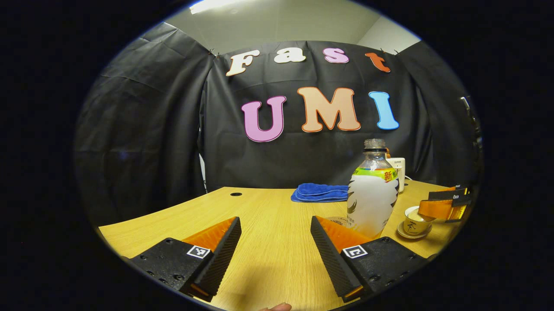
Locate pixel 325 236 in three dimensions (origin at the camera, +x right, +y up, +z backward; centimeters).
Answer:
(4.2, -7.8, -9.6)

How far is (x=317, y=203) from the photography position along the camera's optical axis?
45.3 centimetres

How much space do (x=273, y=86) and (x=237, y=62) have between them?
1.382 ft

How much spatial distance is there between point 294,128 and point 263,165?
29.7cm

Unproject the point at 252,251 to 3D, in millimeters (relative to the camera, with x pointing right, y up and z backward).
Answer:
(-43, -194, -195)

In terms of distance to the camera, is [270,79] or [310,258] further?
[270,79]

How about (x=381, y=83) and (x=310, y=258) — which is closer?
(x=310, y=258)

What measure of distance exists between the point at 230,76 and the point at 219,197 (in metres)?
0.900

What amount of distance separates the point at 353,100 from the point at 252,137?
684 millimetres

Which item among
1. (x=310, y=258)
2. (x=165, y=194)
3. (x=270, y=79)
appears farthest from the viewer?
(x=270, y=79)

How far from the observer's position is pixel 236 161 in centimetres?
78.7

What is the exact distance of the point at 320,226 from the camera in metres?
0.116

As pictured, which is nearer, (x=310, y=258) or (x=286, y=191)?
(x=310, y=258)

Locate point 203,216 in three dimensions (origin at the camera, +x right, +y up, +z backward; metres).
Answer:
(-0.212, -0.195, -0.327)

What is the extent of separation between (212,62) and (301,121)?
90.9 cm

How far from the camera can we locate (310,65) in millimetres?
739

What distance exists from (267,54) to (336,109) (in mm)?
714

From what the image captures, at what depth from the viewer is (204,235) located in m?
0.091

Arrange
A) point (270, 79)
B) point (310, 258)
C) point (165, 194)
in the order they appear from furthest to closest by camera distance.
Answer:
point (270, 79) > point (165, 194) > point (310, 258)

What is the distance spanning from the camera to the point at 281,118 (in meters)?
0.761

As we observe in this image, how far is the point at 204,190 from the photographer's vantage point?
0.738 m

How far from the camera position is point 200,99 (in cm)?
73.6

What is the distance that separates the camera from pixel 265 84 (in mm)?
770
